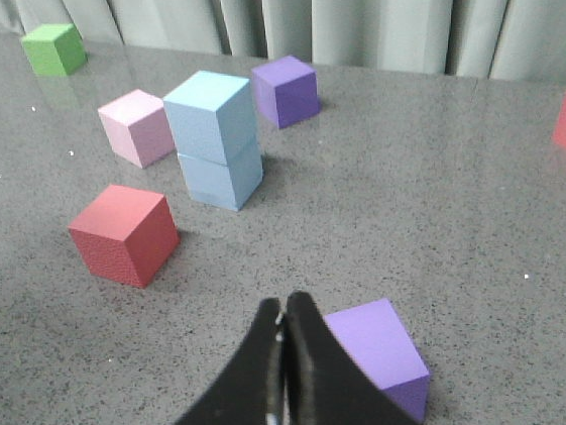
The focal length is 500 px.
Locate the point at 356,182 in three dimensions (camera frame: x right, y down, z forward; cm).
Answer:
(7.9, -3.3, 53.2)

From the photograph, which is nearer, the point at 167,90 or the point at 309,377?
the point at 309,377

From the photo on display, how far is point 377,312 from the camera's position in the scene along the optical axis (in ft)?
1.086

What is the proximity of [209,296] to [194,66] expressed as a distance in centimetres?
46.9

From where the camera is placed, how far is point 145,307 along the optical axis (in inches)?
16.98

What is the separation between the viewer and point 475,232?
46.0 cm

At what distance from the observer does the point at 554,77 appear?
0.663 metres

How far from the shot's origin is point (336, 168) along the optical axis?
0.554 metres

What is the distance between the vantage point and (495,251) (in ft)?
1.446

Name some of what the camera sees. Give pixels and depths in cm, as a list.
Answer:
- purple cube [380, 350]: 31.0 cm

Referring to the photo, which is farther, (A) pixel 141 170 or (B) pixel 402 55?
(B) pixel 402 55

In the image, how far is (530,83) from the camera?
0.647 metres

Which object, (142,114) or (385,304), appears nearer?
(385,304)

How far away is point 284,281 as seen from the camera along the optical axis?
1.440 ft

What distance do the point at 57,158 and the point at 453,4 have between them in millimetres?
559

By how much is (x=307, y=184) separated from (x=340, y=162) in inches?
2.08

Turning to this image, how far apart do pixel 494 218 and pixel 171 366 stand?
31.8cm

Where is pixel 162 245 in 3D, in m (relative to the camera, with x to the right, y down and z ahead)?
(-0.111, 0.031, 0.462)
